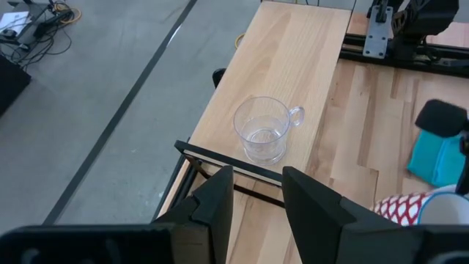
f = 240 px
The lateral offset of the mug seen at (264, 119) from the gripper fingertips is 0.037 m right.
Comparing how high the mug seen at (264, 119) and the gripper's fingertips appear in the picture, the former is higher.
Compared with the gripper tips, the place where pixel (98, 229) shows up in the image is lower.
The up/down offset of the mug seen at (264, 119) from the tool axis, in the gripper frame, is 0.058 m down.
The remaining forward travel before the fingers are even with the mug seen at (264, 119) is 0.288 m.
